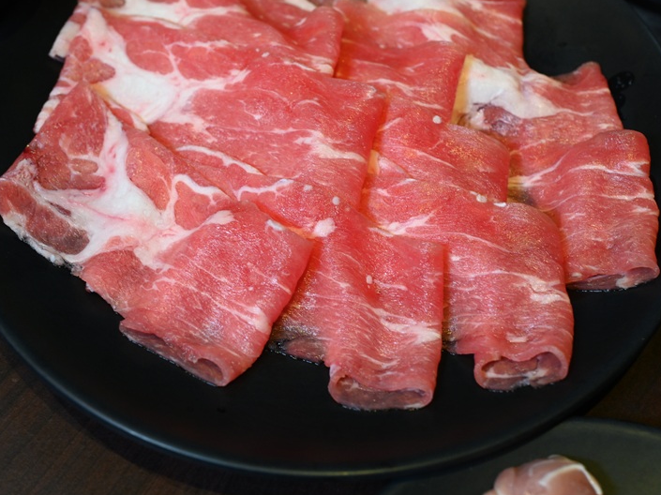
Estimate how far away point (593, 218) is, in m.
0.361
